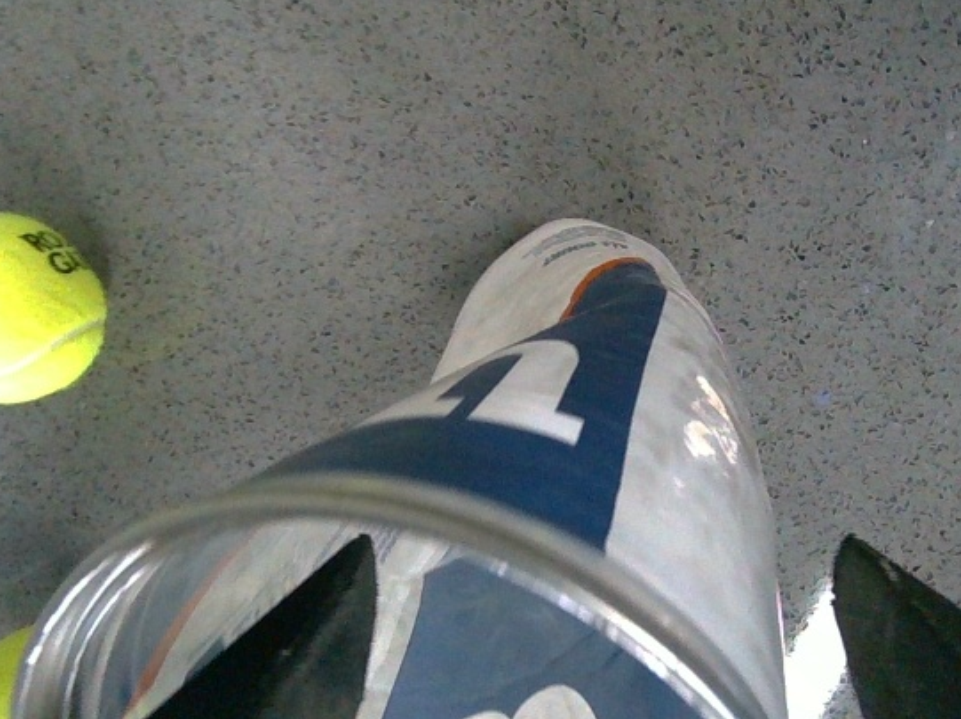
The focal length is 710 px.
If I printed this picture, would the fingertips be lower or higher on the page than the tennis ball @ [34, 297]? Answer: Lower.
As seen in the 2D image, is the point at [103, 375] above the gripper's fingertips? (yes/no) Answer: Yes.
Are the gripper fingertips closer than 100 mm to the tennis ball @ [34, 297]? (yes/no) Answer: No.
